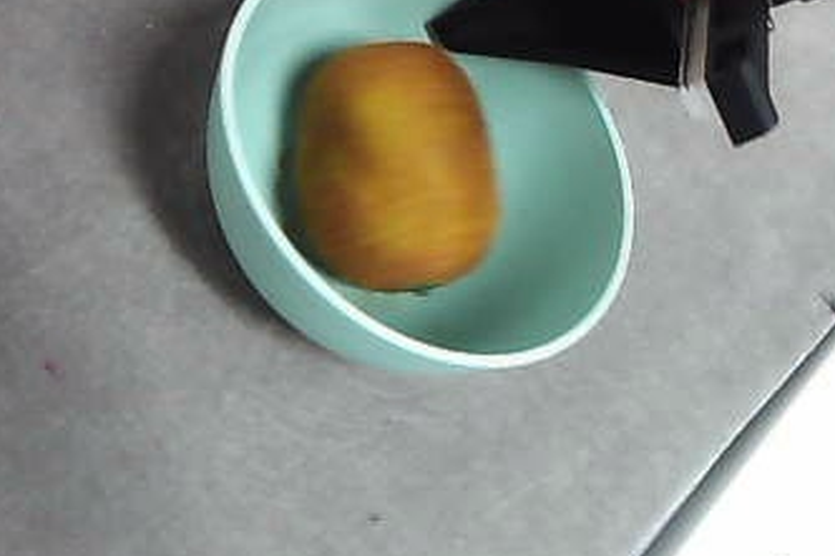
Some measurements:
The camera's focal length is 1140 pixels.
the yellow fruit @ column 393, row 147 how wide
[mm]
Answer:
53 millimetres
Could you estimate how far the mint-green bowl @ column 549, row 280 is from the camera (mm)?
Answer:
318 millimetres
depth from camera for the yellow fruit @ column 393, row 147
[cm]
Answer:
29.7 centimetres
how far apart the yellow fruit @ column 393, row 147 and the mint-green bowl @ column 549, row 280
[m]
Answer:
0.058 metres
